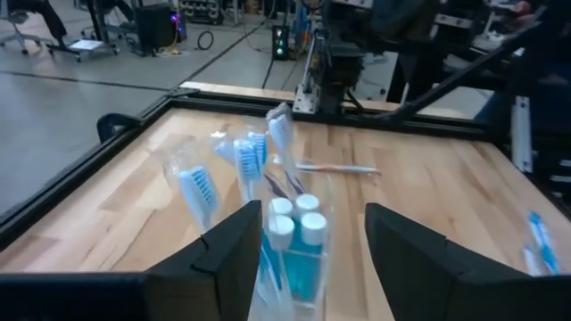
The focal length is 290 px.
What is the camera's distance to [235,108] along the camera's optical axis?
0.678m

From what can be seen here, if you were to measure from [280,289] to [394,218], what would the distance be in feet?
0.701

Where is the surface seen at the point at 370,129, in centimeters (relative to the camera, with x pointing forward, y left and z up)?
(66.8, -19.1, 8.0)

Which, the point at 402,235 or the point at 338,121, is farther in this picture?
the point at 338,121

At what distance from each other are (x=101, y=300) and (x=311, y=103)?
0.642 meters

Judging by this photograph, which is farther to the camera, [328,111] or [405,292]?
[328,111]

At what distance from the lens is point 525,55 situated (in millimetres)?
535

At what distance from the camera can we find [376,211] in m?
0.097

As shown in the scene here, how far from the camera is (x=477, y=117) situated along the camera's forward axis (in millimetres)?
665

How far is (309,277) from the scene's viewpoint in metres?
0.273

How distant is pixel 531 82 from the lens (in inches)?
21.74

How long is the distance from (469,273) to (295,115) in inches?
23.86

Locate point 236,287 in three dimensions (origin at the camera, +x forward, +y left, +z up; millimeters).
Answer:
(74, 13, -32)

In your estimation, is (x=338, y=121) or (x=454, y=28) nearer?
(x=454, y=28)

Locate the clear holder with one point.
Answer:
(299, 259)

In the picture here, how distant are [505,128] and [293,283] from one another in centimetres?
59.9

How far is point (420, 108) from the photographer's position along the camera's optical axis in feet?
2.038

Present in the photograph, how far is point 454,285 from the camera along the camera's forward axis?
0.058m
